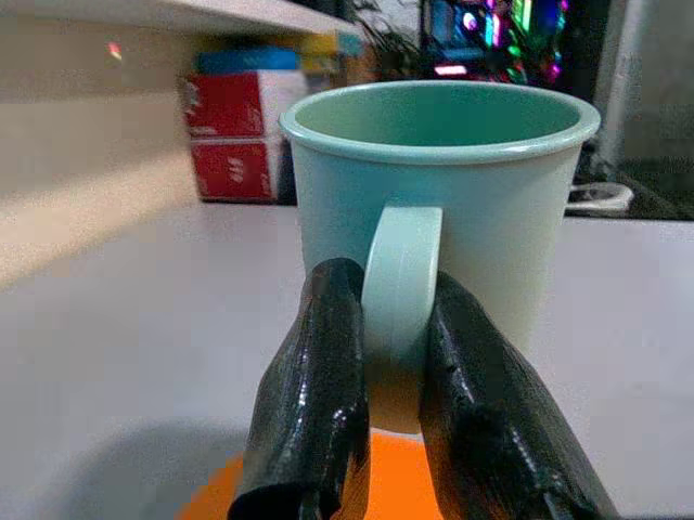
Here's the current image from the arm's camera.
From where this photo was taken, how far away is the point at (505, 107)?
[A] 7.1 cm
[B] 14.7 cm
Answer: B
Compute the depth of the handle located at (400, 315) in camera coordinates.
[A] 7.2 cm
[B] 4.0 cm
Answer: A
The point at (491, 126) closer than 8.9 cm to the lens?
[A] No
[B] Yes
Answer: A
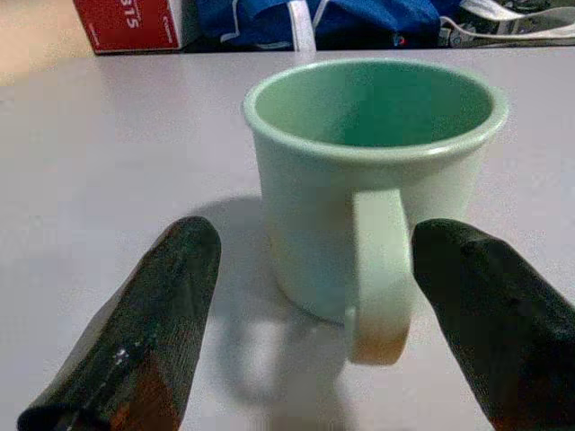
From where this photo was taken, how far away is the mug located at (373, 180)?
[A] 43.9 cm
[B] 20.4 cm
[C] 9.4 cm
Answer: C
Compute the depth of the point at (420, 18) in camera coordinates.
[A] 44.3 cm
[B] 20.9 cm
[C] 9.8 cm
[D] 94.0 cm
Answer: A
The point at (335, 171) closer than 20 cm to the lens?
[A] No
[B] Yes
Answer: B
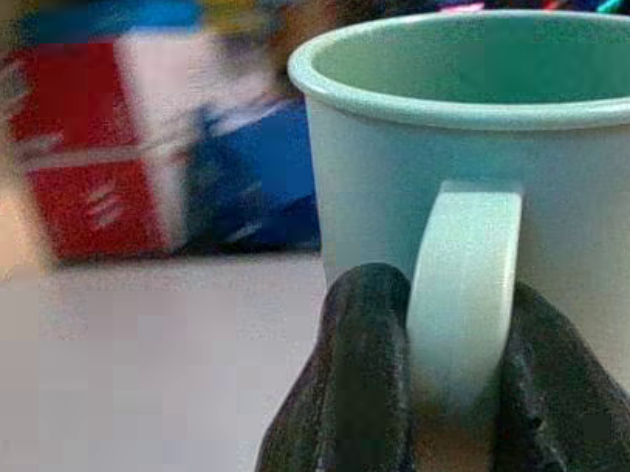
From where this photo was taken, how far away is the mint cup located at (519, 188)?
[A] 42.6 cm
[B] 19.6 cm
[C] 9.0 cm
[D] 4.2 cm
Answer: C
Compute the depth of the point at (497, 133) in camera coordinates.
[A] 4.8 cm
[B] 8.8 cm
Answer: B
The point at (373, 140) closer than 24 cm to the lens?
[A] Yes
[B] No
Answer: A
